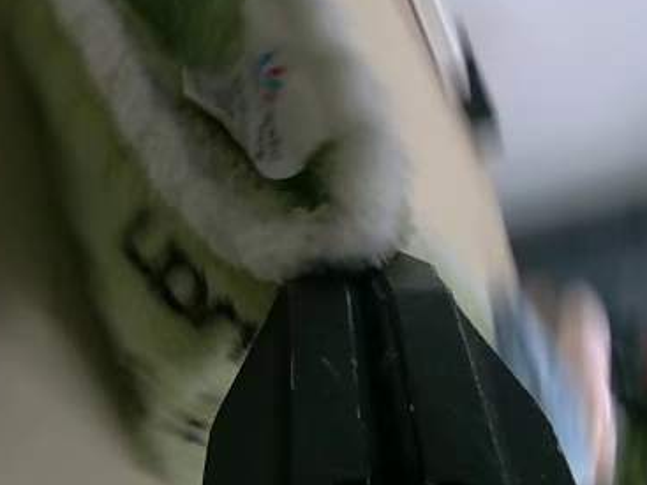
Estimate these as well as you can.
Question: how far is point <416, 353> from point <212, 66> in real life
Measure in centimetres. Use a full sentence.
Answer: Point <212, 66> and point <416, 353> are 6.0 cm apart.

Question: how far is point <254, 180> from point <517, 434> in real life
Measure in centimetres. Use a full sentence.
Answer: Point <517, 434> and point <254, 180> are 5.0 cm apart.

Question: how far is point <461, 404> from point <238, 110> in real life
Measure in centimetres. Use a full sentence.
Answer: Point <238, 110> and point <461, 404> are 5.6 cm apart.

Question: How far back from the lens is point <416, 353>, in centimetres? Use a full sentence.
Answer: Point <416, 353> has a depth from the camera of 6.8 cm.

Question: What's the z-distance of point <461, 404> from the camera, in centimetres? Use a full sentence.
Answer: Looking through the camera, point <461, 404> is about 6.4 cm away.

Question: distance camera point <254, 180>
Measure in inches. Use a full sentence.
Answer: Point <254, 180> lies at roughly 3.8 in from the camera.

